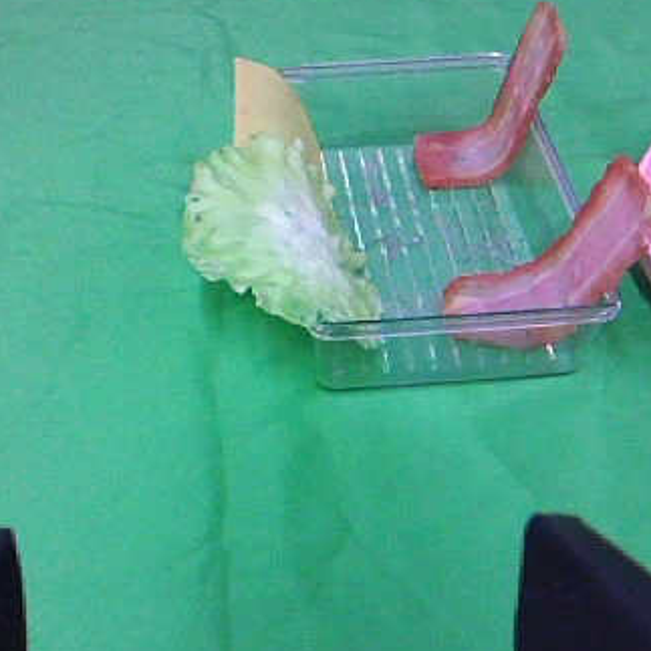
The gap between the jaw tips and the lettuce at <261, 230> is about 32 centimeters.
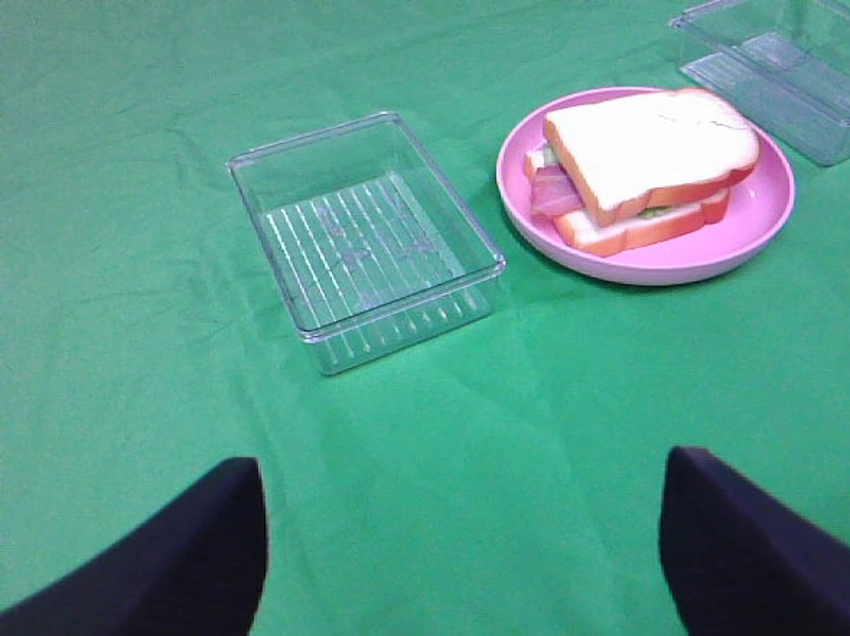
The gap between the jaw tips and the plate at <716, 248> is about 43 centimeters.
